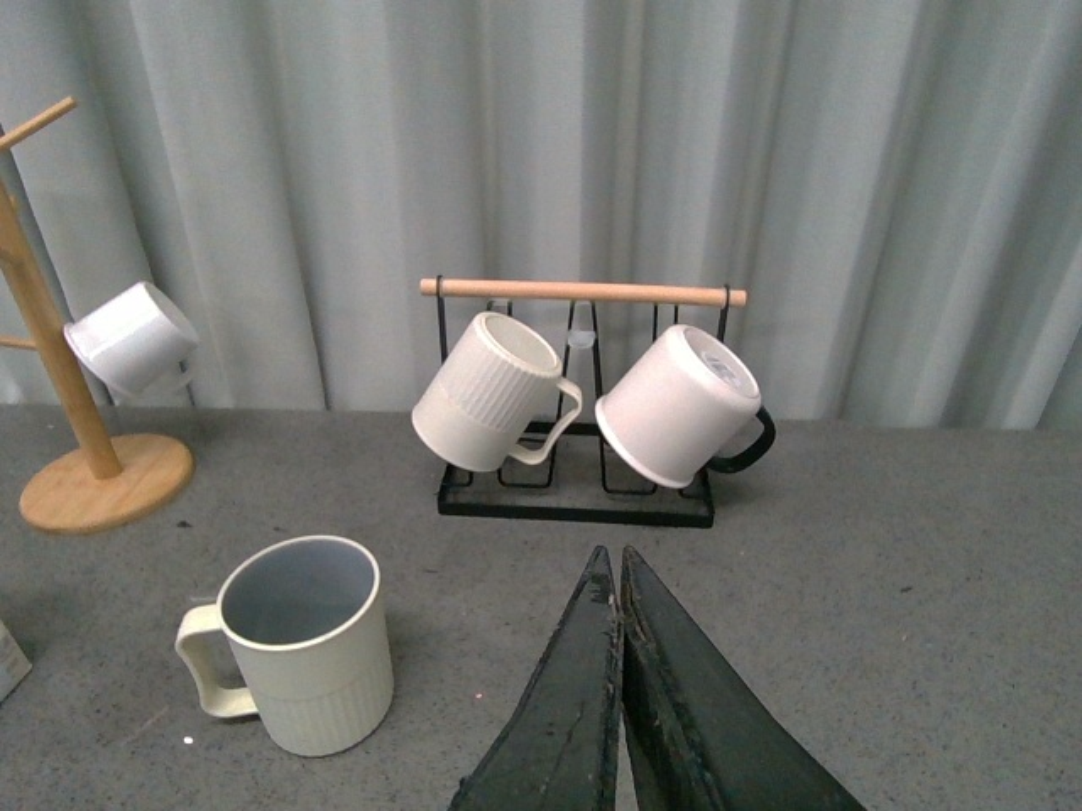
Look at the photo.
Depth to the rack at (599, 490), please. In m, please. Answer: 0.584 m
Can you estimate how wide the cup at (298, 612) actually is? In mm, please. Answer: 105 mm
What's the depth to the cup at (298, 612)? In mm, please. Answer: 398 mm
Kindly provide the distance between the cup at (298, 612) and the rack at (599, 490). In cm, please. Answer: 27.3 cm
